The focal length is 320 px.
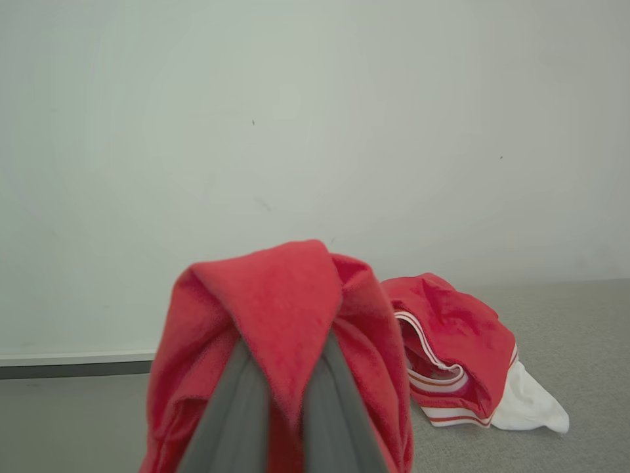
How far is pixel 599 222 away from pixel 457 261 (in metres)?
0.394

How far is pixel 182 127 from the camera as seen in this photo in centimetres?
61.0

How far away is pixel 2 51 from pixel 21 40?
0.131 ft

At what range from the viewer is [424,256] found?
803 mm

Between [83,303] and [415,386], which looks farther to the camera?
[83,303]

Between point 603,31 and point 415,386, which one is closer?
point 415,386

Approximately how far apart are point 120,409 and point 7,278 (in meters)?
0.375

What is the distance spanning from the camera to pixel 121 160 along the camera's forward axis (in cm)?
60.4

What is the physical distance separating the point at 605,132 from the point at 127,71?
3.358ft

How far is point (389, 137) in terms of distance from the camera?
692mm

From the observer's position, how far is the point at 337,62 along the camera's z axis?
629mm

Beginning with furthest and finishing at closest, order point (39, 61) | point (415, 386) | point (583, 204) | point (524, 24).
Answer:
point (583, 204), point (524, 24), point (39, 61), point (415, 386)

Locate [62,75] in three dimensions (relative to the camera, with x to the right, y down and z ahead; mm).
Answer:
(-446, -285, 545)

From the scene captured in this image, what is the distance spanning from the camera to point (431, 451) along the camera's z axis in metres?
0.252

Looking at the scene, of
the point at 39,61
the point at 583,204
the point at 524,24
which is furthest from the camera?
the point at 583,204

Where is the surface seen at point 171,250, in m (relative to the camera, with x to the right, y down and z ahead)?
(-0.312, 0.030, 0.677)

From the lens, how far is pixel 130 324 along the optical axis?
71.3 cm

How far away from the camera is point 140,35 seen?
55.4 cm

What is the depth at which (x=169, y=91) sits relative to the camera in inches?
23.16

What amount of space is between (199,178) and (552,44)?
30.07 inches

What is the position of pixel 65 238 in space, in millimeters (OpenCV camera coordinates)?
(-515, 3, 624)

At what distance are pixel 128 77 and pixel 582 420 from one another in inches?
30.68

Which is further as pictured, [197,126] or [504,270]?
[504,270]
